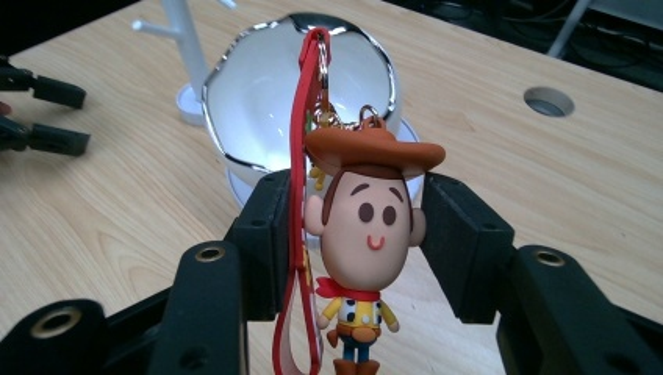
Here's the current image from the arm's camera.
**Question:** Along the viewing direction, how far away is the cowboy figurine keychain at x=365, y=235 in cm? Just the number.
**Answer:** 7.6

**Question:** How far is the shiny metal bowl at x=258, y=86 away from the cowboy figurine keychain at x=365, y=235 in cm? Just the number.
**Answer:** 23.3

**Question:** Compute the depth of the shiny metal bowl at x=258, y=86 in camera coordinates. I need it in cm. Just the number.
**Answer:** 27.8

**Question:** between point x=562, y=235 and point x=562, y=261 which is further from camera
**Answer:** point x=562, y=235

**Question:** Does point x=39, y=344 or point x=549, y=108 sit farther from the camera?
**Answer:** point x=549, y=108

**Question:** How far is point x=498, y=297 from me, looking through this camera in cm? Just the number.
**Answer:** 7.4

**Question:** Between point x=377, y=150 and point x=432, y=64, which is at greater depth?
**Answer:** point x=432, y=64

